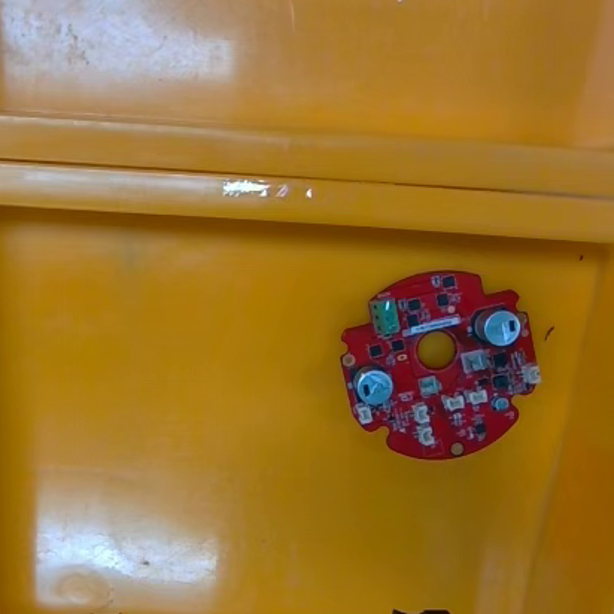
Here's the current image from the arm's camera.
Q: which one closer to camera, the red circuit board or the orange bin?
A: the orange bin
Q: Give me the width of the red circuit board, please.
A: 0.090 m
